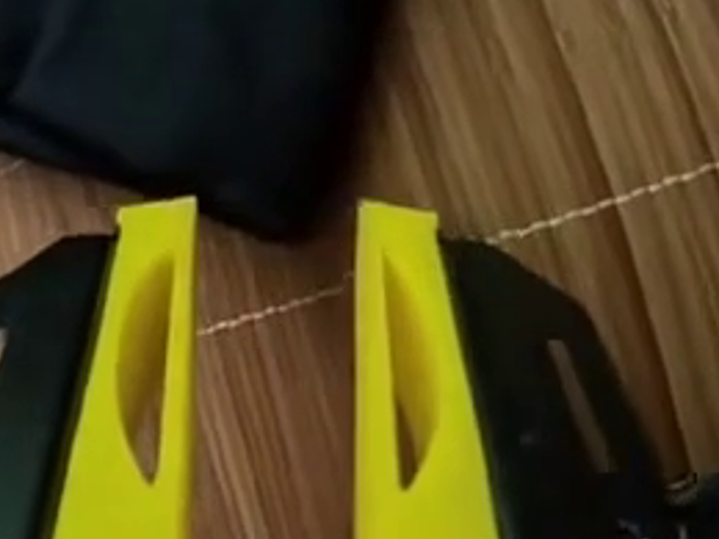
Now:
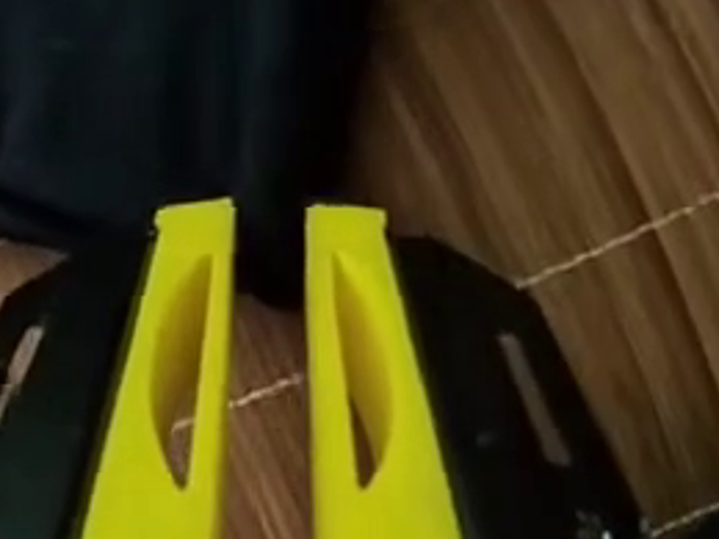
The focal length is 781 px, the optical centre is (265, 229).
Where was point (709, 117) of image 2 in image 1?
[683, 94]
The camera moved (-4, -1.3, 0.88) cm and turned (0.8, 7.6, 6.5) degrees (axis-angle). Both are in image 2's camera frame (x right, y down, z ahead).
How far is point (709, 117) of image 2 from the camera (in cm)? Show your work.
In image 1: (683, 94)
Lens distortion: too large to triangulate
Depth by eye ≈ 18.7 cm
